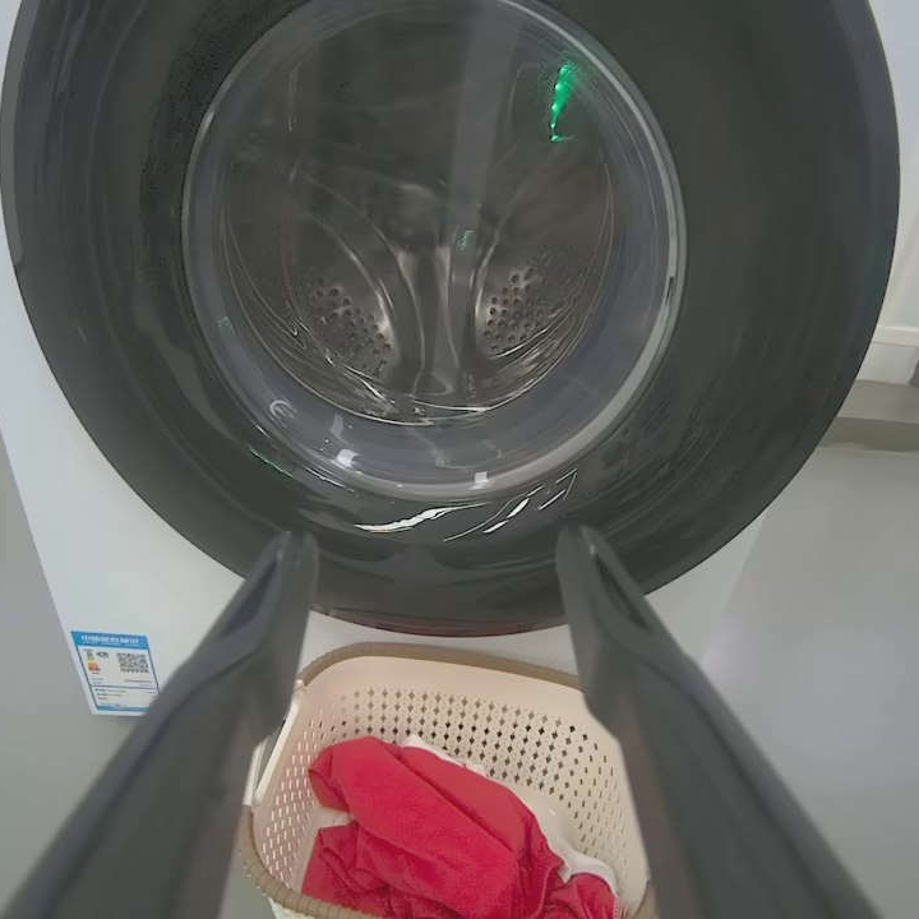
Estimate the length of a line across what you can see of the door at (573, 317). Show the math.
Real size ≈ 47.6 cm
Edge pixels: (28, 317), (877, 317)
Size in the image = 877 - 28 = 849 px
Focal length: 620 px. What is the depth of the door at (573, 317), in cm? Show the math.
Distance = focal length · real size / size in the image = 620 · 47.6 / 849 = 34.8 cm
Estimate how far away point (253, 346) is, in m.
0.442
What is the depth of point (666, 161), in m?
0.346
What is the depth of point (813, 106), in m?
0.299
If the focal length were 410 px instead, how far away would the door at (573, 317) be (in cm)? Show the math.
Distance = focal length · real size / size in the image = 410 · 47.6 / 849 = 23.0 cm
